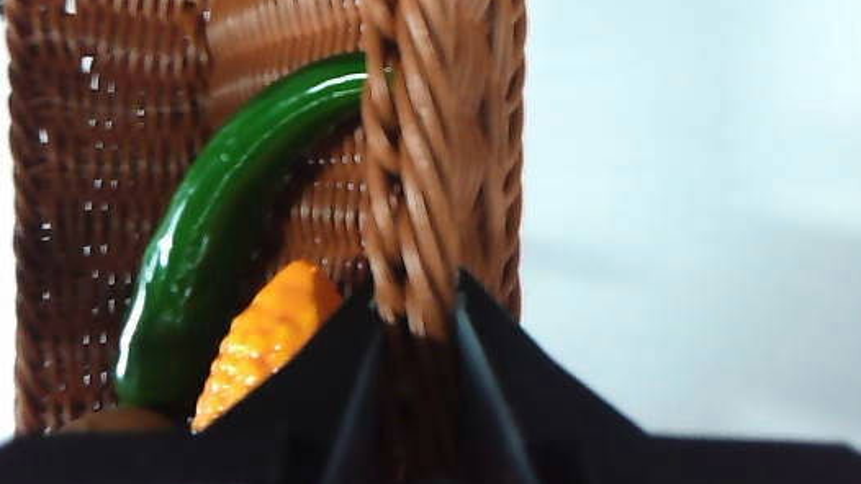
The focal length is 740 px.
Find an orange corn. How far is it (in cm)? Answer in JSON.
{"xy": [267, 339], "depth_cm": 18.3}
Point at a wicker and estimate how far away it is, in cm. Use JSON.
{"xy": [414, 324], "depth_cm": 11.1}
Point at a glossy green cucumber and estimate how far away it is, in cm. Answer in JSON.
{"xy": [218, 234], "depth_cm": 20.9}
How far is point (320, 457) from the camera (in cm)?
7.5
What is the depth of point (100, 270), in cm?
24.5
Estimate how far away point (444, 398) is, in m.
0.111
